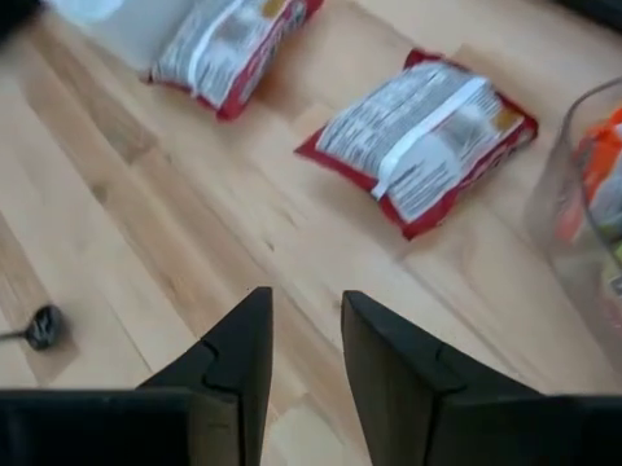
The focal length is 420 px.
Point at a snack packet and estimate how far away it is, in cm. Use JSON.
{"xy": [434, 128], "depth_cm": 28.0}
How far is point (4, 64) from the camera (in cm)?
49.7
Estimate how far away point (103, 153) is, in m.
0.418
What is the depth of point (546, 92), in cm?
32.6
